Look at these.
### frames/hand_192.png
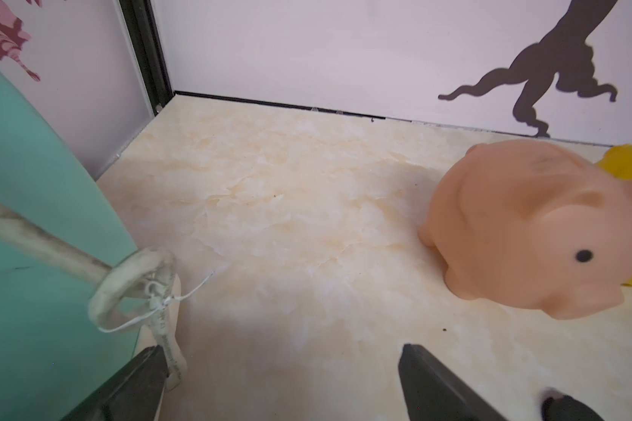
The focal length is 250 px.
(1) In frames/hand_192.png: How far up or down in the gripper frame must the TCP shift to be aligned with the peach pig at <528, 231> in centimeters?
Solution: up by 1.6 cm
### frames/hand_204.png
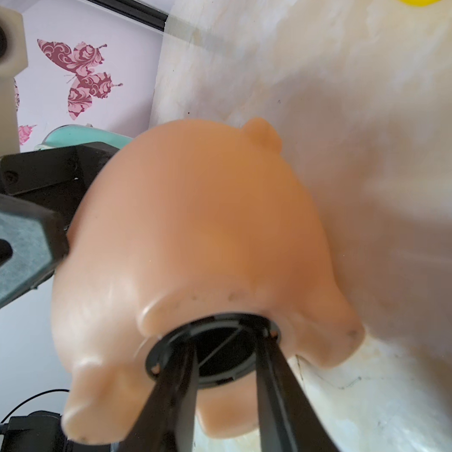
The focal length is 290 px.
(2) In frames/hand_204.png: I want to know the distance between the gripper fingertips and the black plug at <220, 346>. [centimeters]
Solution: around 0.9 cm
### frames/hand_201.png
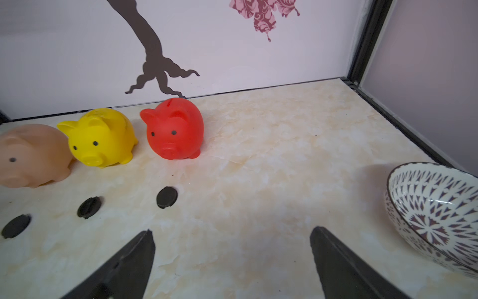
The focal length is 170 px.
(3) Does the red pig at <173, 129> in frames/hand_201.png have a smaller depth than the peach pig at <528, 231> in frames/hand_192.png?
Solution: no
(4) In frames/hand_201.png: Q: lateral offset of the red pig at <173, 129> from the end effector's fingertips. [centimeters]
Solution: left by 10.4 cm
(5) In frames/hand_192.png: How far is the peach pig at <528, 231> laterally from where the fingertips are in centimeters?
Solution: right by 14.2 cm
